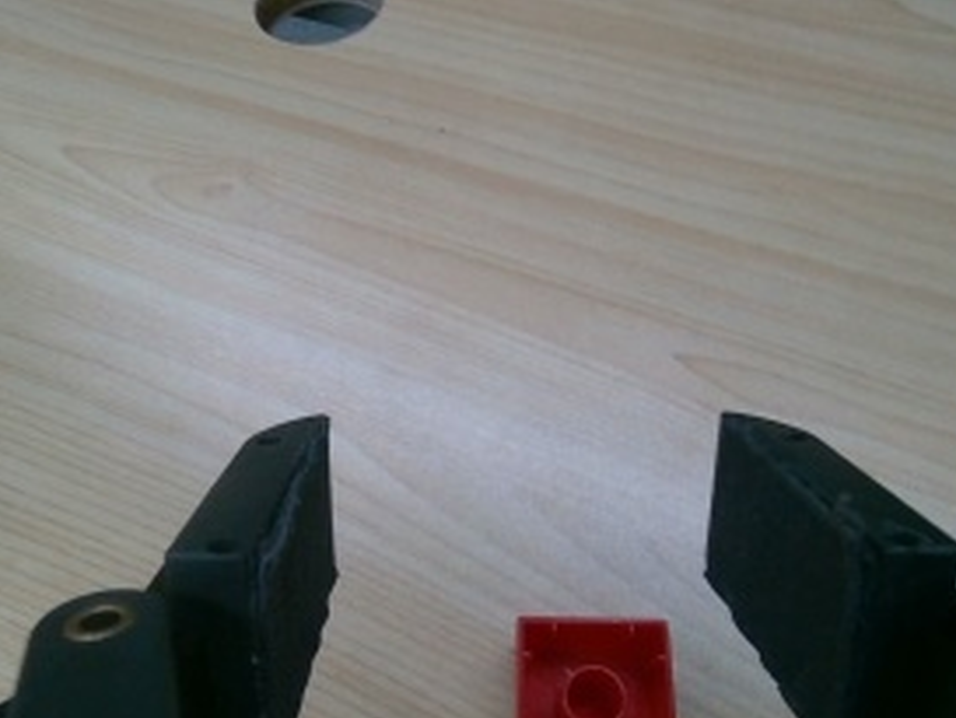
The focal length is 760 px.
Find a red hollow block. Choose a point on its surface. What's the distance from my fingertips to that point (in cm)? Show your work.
Where the fingertips would meet: pixel (517, 476), depth: about 11.2 cm
Red hollow block: pixel (597, 681), depth: about 15.5 cm
Forward = object depth - fingertip depth = 15.5 - 11.2 = 4.3 cm
Right of the fingertips: about 2.0 cm
Down from the fingertips: about 4.5 cm
Distance = sqrt(forward^2 + right^2 + down^2) = sqrt(4.3^2 + 2.0^2 + 4.5^2) = 6.5 cm
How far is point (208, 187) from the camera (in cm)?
24.9
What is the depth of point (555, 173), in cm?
24.5
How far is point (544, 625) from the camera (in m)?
0.157
